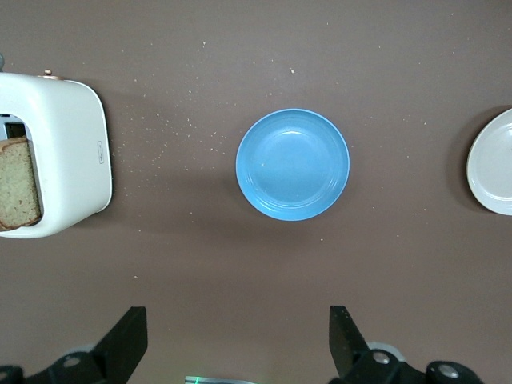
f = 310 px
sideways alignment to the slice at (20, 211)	11.6 inches left
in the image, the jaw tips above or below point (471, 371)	above
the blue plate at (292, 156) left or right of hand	right
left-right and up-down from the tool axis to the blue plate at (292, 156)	2.7 inches right, 3.8 inches up
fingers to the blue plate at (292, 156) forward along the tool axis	15.7 inches
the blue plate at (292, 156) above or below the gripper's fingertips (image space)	above
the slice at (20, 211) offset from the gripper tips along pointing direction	9.1 inches
